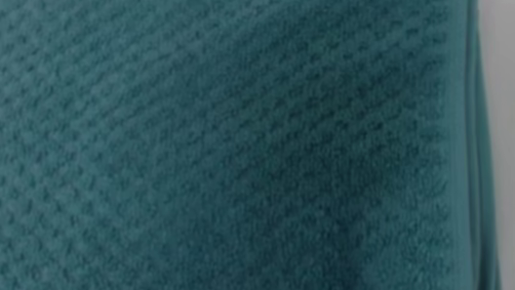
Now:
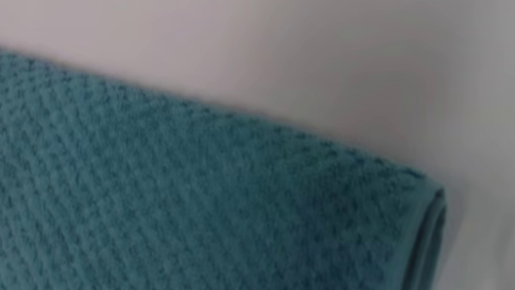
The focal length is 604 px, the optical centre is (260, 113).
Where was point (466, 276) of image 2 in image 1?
out of view
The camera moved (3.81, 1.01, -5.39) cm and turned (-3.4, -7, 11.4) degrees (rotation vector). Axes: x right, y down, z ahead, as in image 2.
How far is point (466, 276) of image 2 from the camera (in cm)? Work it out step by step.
In image 1: out of view, so can't triangulate
Depth: about 24.0 cm
